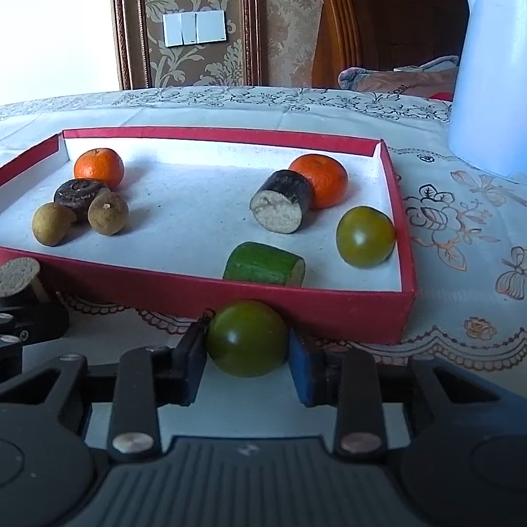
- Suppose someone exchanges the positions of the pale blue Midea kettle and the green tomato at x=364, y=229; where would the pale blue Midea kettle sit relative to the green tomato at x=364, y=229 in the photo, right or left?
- Left.
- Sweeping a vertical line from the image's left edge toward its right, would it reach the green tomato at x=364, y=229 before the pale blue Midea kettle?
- Yes.
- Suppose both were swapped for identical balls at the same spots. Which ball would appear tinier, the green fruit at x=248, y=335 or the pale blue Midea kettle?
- The pale blue Midea kettle.
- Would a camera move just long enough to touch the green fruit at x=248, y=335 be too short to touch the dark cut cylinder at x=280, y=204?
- Yes.
